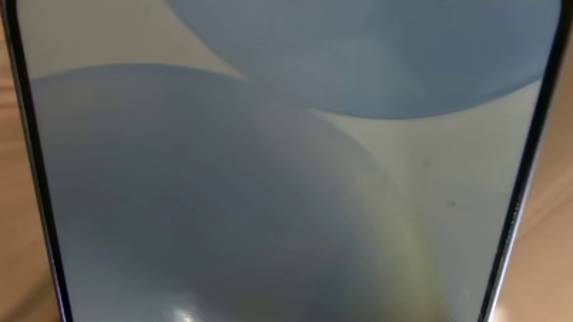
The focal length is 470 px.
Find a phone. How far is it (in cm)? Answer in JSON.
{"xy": [282, 116], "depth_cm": 6.9}
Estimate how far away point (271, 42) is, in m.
0.065
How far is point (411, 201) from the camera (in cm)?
7.4
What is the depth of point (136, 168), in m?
0.072
